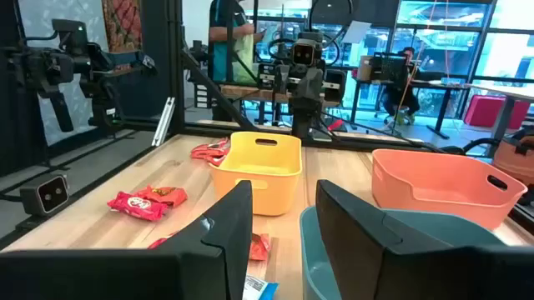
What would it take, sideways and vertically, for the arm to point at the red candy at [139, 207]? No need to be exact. Shift it 20 cm to the left and 17 cm down.
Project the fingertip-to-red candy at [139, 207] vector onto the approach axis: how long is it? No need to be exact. I'd say 24 cm.
